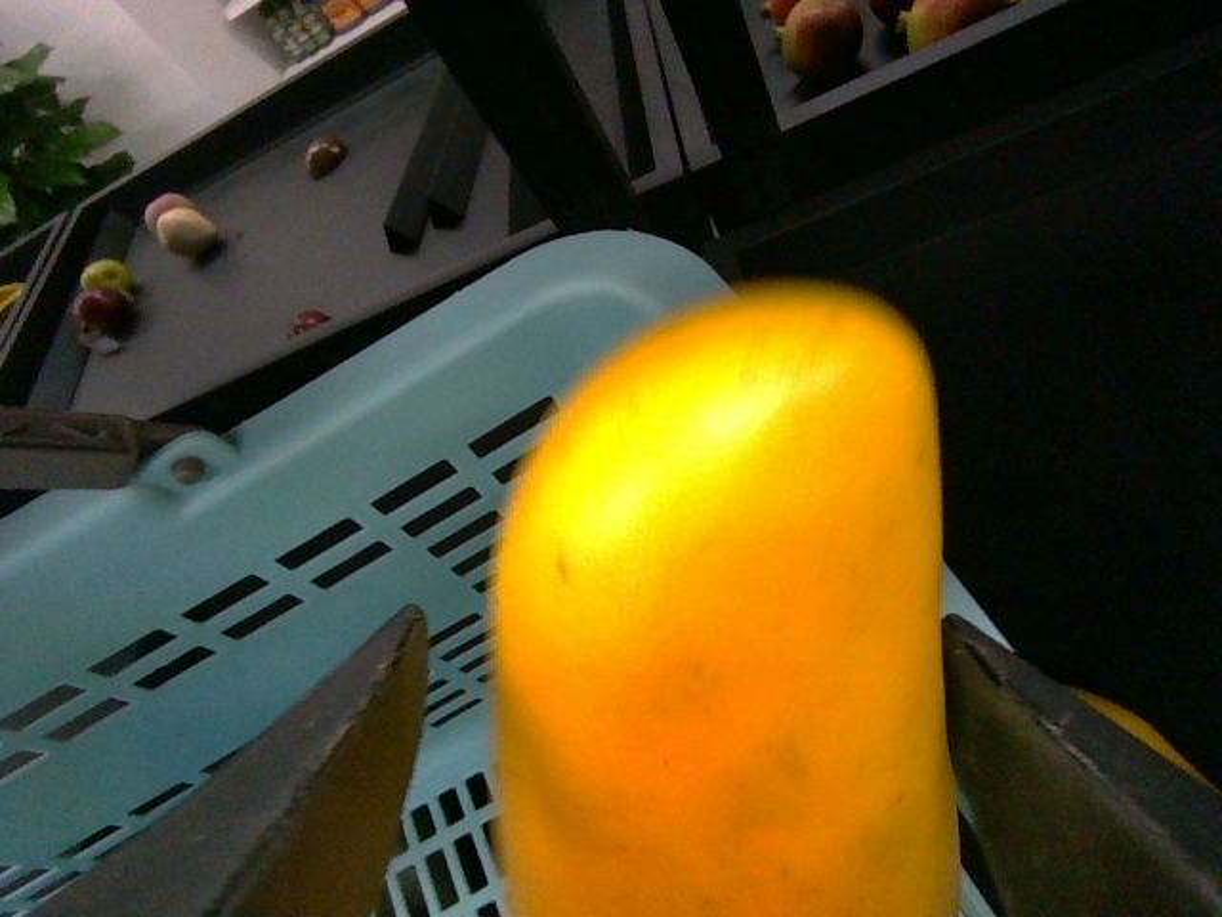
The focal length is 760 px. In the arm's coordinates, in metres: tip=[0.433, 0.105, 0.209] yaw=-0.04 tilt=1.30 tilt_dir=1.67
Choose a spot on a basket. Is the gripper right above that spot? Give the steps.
Basket: at (172, 612)
Spot straight below the gripper: (671, 638)
Gap right in the image ≈ -0.146 m
Gap up in the image ≈ 0.052 m
Image right, in the arm's axes = (cos(yaw), sin(yaw)) = (cos(-0.04), sin(-0.04)) = (0.999, -0.040)
Image up, in the arm's axes = (-sin(yaw), cos(yaw)) = (0.040, 0.999)
Move = gap right × image right + gap up × image up = -0.146 × (0.999, -0.040) + 0.052 × (0.040, 0.999) = (-0.144, 0.058) m
Goal = tip + move = (0.433, 0.105) + (-0.144, 0.058) = (0.289, 0.163) m
Length of the move = √((-0.144)² + 0.058²) = 0.155 m
Lined up (within 0.02 m)? 0.155 ≥ 0.02, so no
